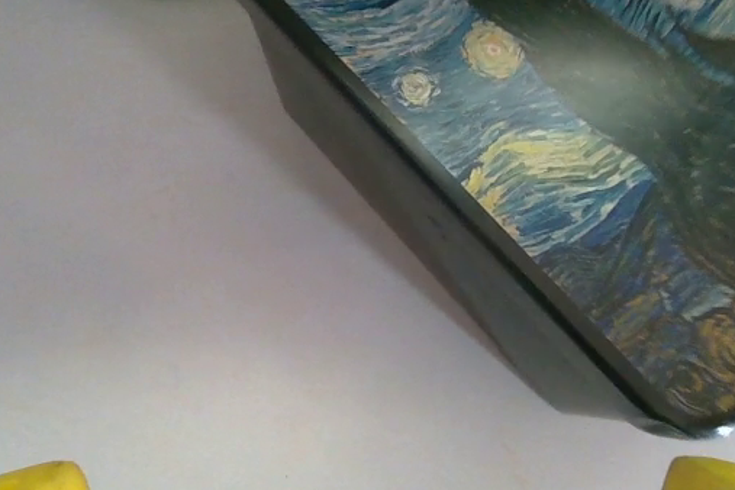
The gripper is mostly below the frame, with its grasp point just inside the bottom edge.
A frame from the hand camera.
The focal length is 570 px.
Q: lateral/vertical alignment correction for the painted box seen at (x=596, y=192)
(in centimetres) Digits only. Use signs: + is left and up.
A: [-5.2, 3.1]
Q: How far should the end effector advance along its axis to be level with the painted box seen at (x=596, y=192), in centimetres? Digits only.
A: 6.0
